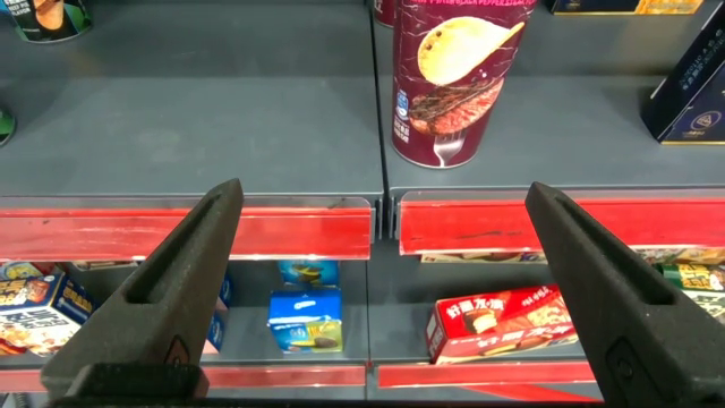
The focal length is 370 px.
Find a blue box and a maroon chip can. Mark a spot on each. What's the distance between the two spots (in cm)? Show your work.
Blue box: pixel (306, 312), depth ≈ 45.7 cm
Maroon chip can: pixel (457, 37), depth ≈ 18.7 cm
Gap across the image ≈ 24.8 cm
Depth gap = 45.7 − 18.7 = 27.0 cm
Total distance = √(gap across the image² + depth gap²) = √(24.8² + 27.0²) = 36.7 cm
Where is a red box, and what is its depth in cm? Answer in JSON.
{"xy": [487, 324], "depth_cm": 47.3}
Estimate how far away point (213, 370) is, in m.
0.53
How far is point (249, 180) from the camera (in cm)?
25.3
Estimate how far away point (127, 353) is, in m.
0.07
